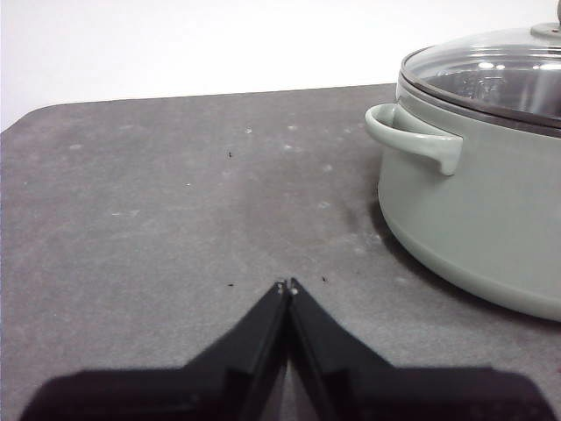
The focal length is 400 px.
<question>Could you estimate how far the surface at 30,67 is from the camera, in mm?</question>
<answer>About 684 mm.</answer>
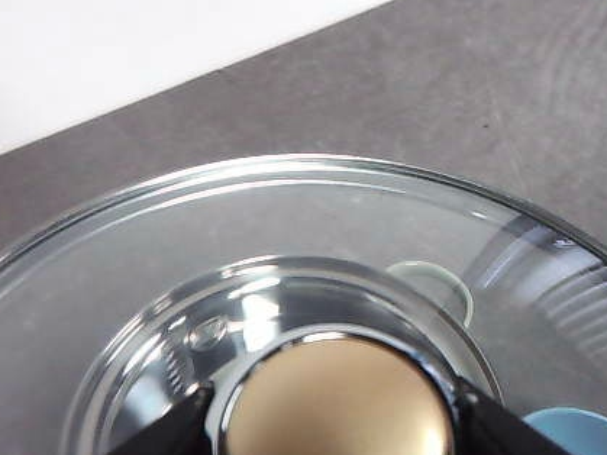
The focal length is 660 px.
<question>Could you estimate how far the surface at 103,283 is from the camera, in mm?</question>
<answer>About 194 mm.</answer>
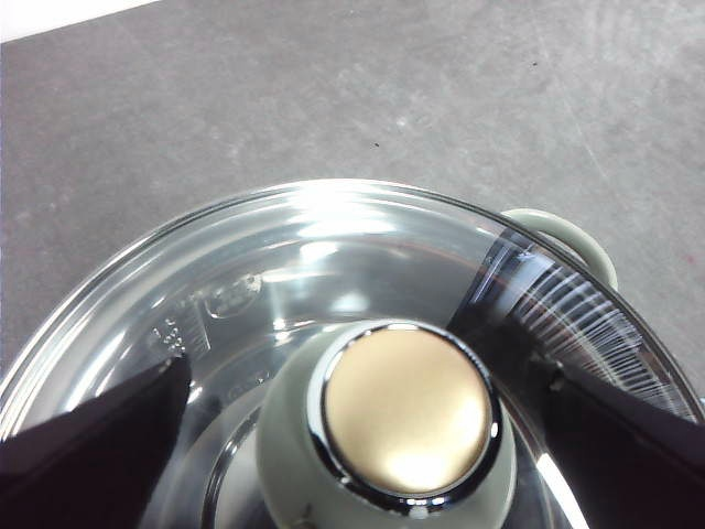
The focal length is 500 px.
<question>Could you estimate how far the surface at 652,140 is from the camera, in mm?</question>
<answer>About 479 mm.</answer>
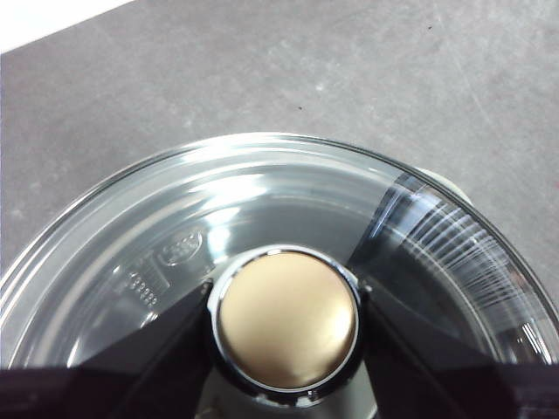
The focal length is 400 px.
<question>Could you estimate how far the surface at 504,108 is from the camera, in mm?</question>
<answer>About 438 mm.</answer>
